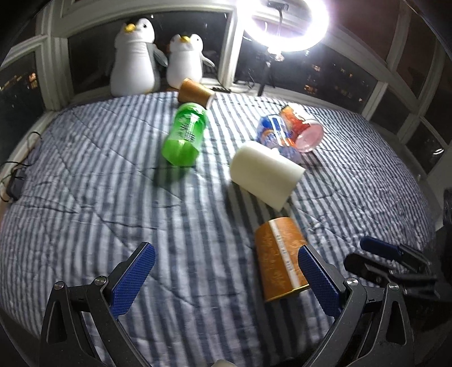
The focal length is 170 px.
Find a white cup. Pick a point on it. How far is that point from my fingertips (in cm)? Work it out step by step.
Where the fingertips would meet: pixel (226, 237), depth ≈ 13.1 cm
White cup: pixel (258, 168), depth ≈ 22.7 cm
Forward = object depth − fingertip depth = 22.7 − 13.1 = 9.6 cm
Right of the fingertips ≈ 4.1 cm
Down from the fingertips ≈ -6.6 cm
Total distance = √(forward² + right² + down²) = √(9.6² + 4.1² + (-6.6)²) = 12.4 cm
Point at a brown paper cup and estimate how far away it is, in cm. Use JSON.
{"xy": [278, 238], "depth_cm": 17.1}
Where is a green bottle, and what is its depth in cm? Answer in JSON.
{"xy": [181, 148], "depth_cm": 25.0}
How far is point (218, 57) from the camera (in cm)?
50.5
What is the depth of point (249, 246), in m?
0.22
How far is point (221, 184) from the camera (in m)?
0.27
